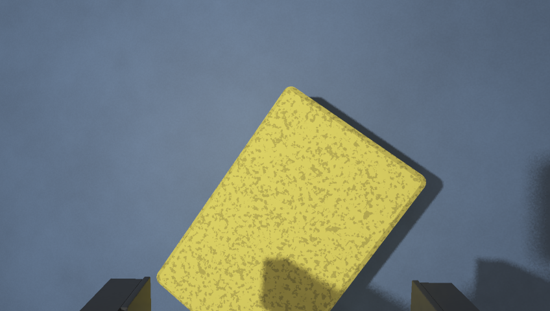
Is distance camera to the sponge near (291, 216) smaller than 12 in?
Yes
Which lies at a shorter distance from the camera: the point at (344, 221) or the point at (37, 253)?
point at (344, 221)
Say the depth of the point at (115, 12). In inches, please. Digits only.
8.7
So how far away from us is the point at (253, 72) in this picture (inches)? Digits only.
8.0
